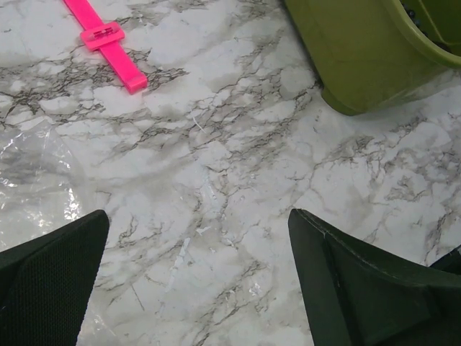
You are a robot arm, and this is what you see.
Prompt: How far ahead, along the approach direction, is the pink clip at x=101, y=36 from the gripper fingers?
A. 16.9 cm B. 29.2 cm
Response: B

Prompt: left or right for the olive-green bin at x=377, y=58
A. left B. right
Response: B

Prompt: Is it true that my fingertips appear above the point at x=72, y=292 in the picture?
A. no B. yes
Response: B

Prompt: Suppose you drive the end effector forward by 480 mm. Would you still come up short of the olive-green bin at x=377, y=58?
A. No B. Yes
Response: A

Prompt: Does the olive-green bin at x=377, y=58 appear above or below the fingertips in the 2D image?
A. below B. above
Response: B

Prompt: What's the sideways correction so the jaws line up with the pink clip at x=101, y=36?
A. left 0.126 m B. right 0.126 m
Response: A

